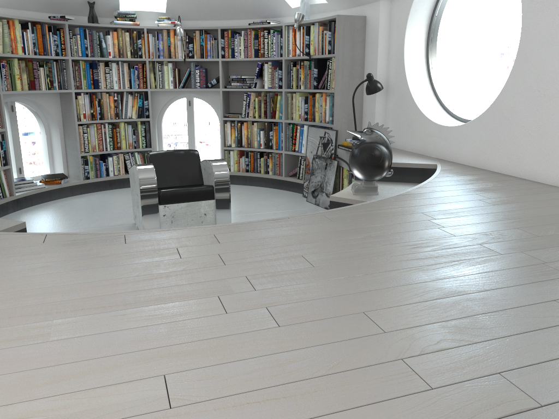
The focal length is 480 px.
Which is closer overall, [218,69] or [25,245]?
[25,245]

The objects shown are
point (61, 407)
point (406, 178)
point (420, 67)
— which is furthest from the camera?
point (420, 67)

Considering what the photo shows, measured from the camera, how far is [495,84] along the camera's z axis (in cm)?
2134

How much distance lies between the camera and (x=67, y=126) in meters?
6.00

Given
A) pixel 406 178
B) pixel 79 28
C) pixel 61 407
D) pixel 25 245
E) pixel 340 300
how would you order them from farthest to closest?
pixel 79 28, pixel 406 178, pixel 25 245, pixel 340 300, pixel 61 407

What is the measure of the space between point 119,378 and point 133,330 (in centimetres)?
23

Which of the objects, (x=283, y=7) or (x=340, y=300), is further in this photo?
(x=283, y=7)

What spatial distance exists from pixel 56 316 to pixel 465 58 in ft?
106

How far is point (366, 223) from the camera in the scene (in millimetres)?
2419

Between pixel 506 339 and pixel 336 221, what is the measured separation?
120 cm

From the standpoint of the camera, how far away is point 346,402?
3.54 ft

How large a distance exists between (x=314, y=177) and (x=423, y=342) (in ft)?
14.1

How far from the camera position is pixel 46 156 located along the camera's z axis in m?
15.3

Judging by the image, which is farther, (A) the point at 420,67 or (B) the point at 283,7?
(B) the point at 283,7

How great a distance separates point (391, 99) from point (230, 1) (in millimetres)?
2523

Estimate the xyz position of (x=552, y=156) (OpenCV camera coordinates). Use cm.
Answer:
(184, -26, 326)

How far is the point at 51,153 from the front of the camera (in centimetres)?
620

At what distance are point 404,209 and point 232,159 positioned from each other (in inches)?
163

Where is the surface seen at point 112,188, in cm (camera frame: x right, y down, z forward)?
(-218, -8, 631)

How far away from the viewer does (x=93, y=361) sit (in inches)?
48.7

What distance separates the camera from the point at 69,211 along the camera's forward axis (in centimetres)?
526

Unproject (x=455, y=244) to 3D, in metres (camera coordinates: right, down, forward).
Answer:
(0.77, 0.21, 2.11)

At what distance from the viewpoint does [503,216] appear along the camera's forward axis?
2530 mm
